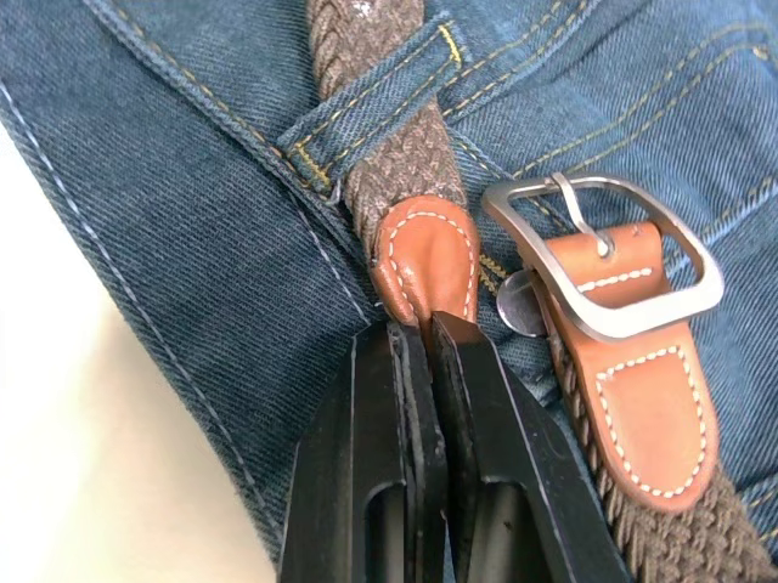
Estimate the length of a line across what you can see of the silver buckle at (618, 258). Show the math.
True size ≈ 4.2 cm
Edge pixels: (554, 175), (668, 323)
Size in the image = √((668 − 554)² + (323 − 175)²) = 187 px
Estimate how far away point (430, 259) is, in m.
0.10
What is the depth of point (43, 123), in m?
0.09
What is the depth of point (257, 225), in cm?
9.7
